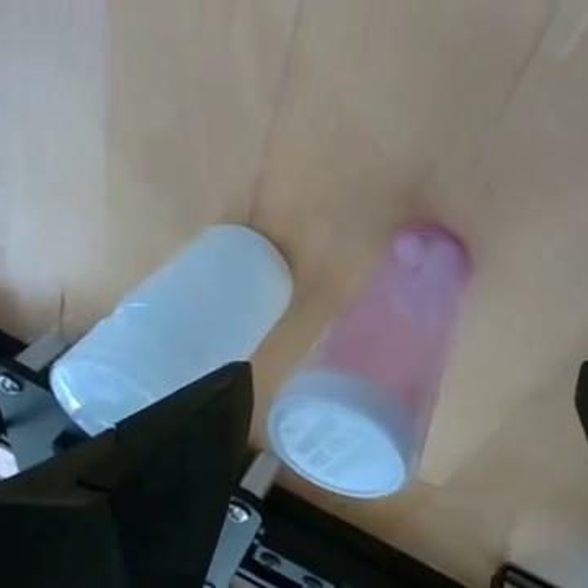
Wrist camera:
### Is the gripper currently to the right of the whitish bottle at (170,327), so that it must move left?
yes

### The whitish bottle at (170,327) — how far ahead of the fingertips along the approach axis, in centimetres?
1.5

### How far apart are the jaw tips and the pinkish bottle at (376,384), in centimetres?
2.4

